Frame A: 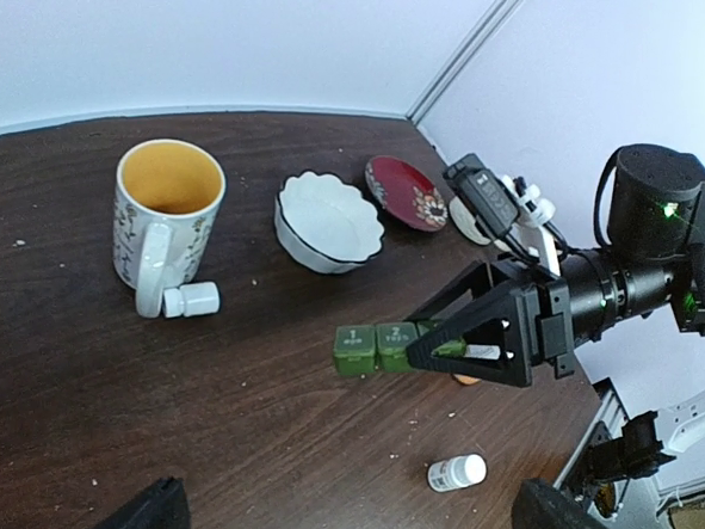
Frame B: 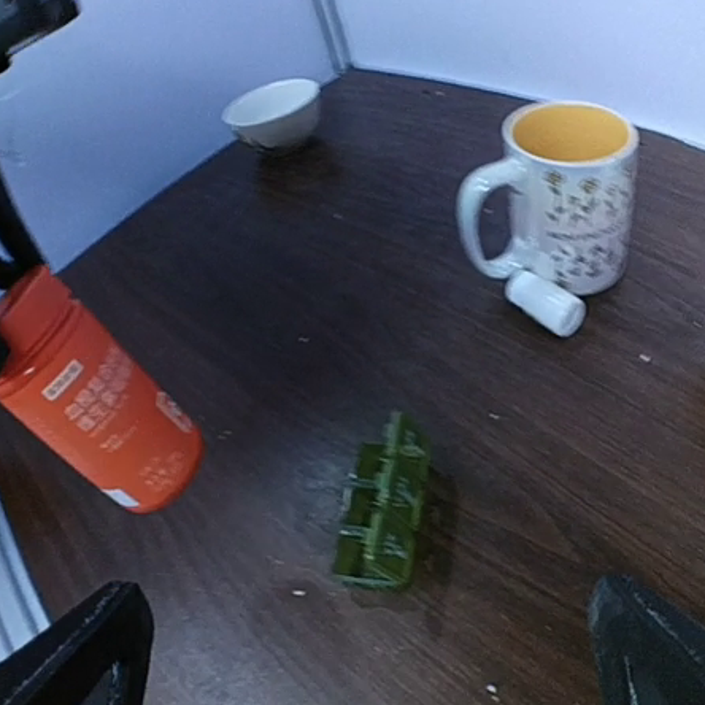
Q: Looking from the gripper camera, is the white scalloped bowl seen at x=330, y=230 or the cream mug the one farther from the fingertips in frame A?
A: the white scalloped bowl
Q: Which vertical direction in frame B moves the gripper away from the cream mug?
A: down
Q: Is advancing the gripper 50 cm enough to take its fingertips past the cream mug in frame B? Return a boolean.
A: true
